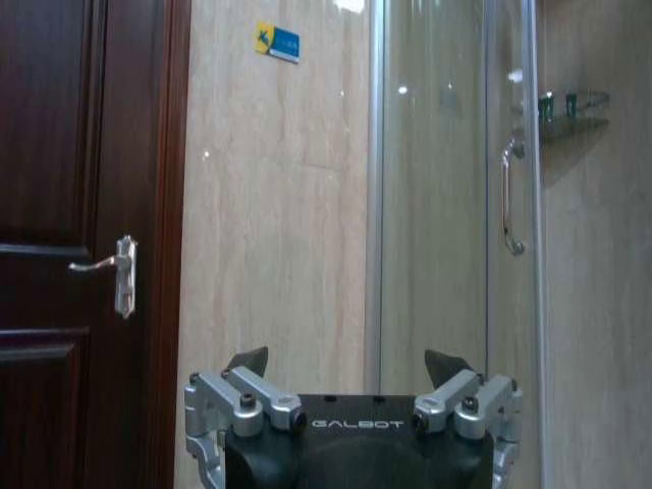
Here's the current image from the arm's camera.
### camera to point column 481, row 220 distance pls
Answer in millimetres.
approx. 663 millimetres

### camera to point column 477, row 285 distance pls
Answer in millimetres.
approx. 661 millimetres

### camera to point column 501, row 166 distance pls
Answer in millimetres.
approx. 623 millimetres

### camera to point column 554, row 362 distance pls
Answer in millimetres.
approx. 1260 millimetres

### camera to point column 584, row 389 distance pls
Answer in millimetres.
approx. 1192 millimetres

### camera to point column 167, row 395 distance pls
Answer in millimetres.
approx. 726 millimetres

